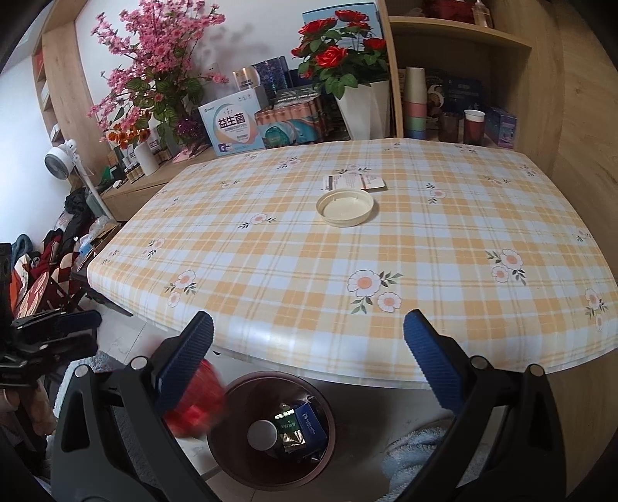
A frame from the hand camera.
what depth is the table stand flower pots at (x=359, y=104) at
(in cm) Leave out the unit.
56.2

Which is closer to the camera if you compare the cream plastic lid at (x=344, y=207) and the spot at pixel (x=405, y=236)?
spot at pixel (x=405, y=236)

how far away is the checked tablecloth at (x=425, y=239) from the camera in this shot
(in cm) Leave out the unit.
30.1

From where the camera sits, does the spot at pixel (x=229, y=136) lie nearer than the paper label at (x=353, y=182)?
No

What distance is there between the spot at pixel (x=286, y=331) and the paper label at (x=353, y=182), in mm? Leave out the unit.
294

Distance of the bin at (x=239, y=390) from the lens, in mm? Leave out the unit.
429

